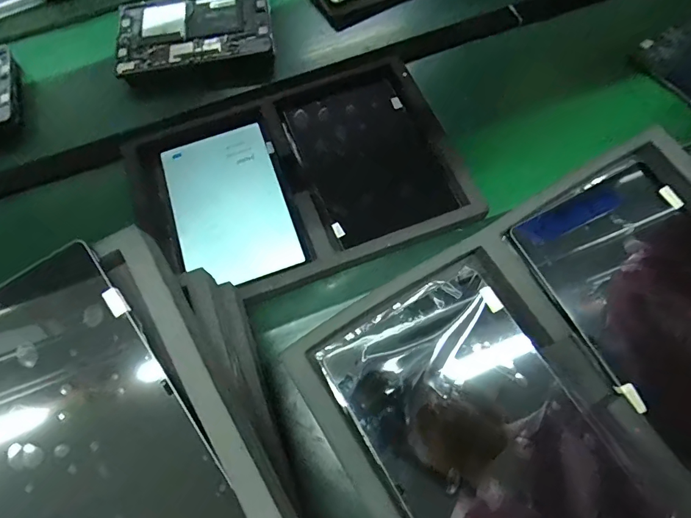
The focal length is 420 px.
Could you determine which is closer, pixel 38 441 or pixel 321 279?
pixel 38 441

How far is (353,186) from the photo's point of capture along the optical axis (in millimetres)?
595

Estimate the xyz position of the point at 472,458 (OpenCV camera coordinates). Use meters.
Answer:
(0.204, 0.322, 0.683)

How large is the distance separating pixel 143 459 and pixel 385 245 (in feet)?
1.099

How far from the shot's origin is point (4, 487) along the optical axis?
0.926 ft

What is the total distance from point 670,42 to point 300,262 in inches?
27.16

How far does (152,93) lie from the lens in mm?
724

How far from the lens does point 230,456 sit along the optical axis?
0.936 feet

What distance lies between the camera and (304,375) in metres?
0.356

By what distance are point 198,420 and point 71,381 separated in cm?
9.6

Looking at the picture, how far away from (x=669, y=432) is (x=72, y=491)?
0.708 metres

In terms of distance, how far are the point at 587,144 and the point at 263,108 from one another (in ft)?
2.012

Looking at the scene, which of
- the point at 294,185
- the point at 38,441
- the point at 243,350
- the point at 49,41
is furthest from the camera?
the point at 49,41

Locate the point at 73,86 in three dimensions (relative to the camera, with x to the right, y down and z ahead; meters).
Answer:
(-0.455, -0.288, 0.708)

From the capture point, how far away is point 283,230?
56.4 centimetres

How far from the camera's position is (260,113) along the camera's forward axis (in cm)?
61.9

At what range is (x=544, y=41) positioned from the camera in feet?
2.179

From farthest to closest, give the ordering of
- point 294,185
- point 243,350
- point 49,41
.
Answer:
point 49,41 > point 294,185 > point 243,350

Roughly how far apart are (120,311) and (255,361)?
142 mm

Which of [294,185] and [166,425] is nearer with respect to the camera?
[166,425]

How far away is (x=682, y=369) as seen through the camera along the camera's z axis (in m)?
0.553

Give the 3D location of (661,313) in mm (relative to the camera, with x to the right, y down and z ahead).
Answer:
(394, 68, 529)

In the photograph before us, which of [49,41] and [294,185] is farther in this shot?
[49,41]
